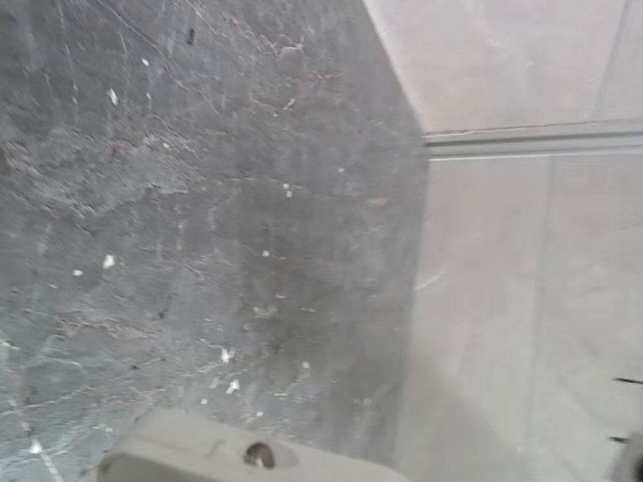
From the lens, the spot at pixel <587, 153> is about thirty inches away.
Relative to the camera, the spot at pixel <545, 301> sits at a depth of twenty-nine inches.
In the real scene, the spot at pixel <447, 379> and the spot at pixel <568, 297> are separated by nine inches, point to point.
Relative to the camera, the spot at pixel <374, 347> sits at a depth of twenty-three inches.
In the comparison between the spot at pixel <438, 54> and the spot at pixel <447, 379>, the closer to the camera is the spot at pixel <438, 54>.
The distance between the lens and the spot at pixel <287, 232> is thirteen inches.
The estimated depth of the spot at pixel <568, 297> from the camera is twenty-nine inches.
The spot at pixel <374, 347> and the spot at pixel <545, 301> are thirteen inches apart.
